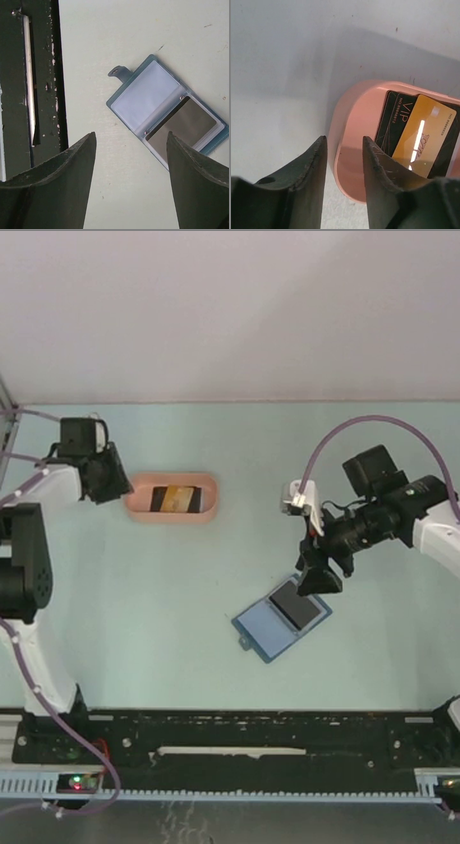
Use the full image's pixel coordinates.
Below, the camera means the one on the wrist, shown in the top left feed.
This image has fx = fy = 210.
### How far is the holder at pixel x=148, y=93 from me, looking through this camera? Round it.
roughly 30 cm

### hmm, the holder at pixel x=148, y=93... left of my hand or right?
right

